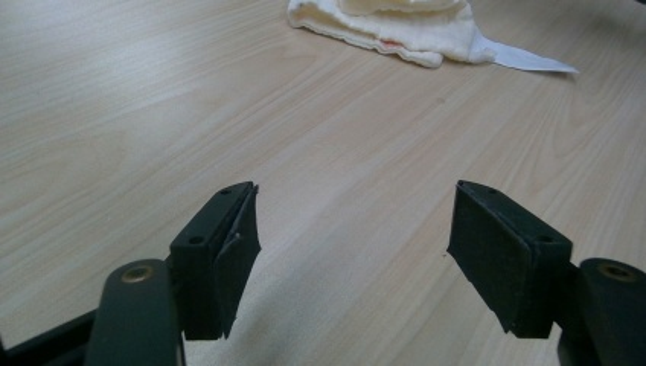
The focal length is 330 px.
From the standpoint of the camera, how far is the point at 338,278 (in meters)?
0.15

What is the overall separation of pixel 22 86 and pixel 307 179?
0.17m

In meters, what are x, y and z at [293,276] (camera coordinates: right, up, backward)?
(-0.013, -0.041, -0.146)

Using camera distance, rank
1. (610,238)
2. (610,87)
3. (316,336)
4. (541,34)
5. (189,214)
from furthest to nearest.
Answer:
1. (541,34)
2. (610,87)
3. (610,238)
4. (189,214)
5. (316,336)

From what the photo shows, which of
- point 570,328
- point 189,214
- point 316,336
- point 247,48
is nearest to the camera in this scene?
point 570,328

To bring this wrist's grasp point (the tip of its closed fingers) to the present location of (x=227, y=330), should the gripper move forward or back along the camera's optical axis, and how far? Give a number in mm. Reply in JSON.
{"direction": "back", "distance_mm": 39}

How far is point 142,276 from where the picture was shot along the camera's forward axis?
0.07 metres

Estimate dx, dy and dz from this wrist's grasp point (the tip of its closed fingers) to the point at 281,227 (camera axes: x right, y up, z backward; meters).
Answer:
(-0.030, -0.014, -0.045)

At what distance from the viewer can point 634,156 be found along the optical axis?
223 millimetres

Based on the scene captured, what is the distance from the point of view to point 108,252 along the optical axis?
14.1 centimetres

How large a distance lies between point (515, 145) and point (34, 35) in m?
0.32

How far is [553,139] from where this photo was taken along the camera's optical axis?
0.727ft

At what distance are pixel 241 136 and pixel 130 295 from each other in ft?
0.44

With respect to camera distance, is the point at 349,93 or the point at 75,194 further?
the point at 349,93

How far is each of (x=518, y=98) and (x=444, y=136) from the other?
8.2 centimetres

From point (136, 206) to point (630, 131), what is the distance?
32.4 centimetres

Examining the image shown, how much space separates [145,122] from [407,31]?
204mm

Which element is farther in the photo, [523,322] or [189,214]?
[189,214]

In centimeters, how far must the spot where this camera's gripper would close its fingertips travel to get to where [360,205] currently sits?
5.9

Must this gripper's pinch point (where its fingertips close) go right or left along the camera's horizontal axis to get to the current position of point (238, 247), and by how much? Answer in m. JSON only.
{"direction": "left", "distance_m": 0.030}

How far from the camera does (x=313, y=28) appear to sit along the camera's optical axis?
0.25 metres

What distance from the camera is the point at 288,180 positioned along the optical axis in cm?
17.4

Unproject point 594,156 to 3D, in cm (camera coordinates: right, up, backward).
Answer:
(18.0, 1.8, -21.8)

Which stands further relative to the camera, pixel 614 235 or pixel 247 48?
pixel 247 48

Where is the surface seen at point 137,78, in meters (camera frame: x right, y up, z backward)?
(-0.113, 0.064, -0.200)

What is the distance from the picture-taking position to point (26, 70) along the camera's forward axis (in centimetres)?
19.1

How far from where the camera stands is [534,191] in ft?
0.64
